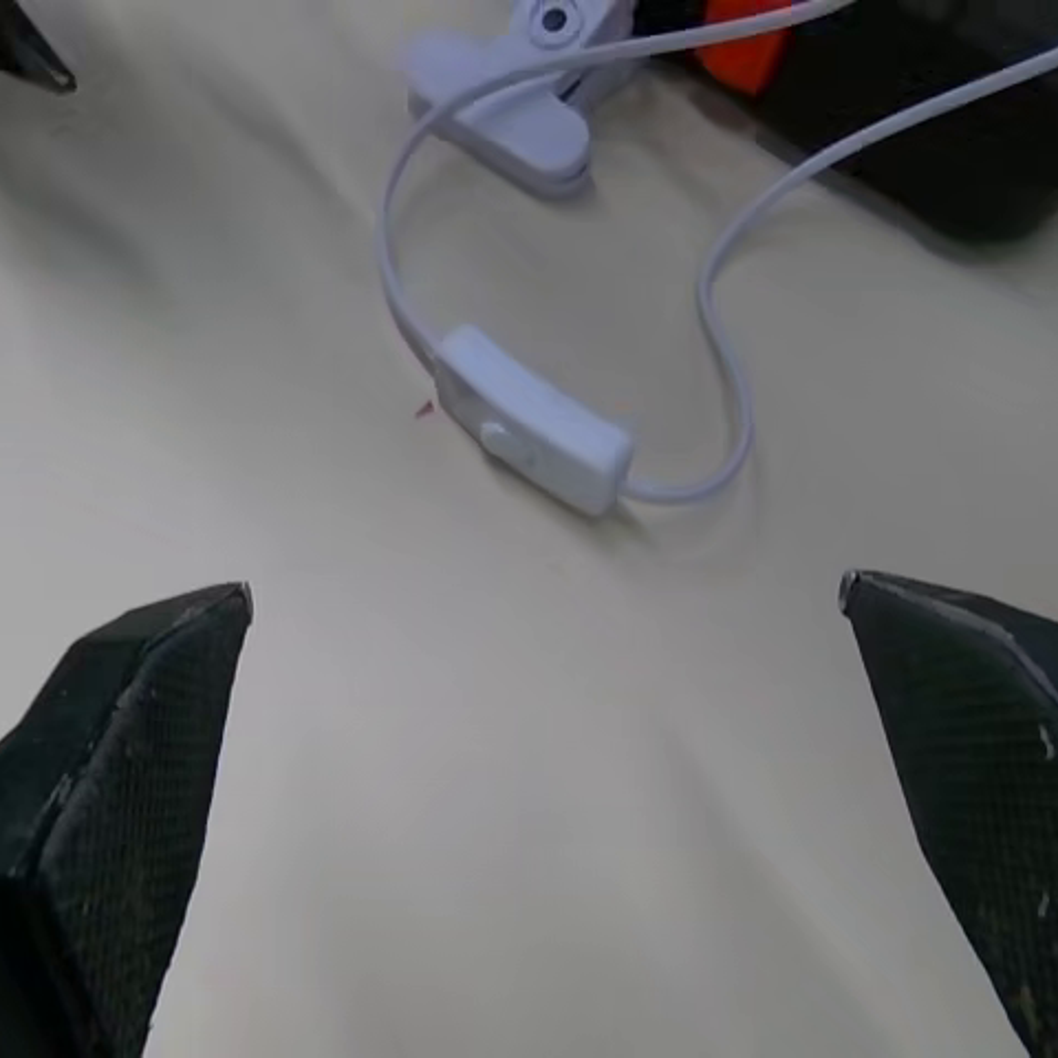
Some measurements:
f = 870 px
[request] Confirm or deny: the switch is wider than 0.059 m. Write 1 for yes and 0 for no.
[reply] 0
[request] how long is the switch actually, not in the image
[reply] Estimated 0.061 m.
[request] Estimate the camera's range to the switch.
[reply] I'd say 0.228 m.
